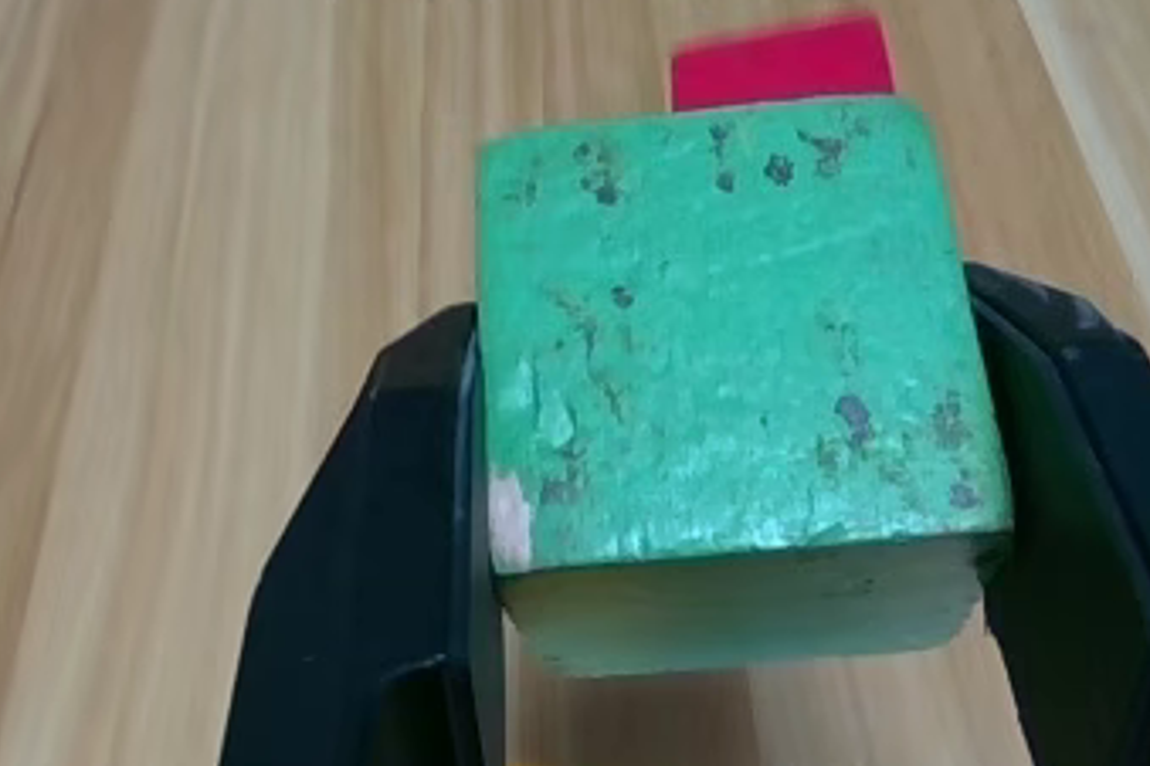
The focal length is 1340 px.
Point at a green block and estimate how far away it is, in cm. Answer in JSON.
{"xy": [741, 442], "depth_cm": 10.2}
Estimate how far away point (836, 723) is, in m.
0.209
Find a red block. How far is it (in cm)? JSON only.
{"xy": [826, 55], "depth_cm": 24.3}
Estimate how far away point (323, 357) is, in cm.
28.2
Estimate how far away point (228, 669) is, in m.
0.241
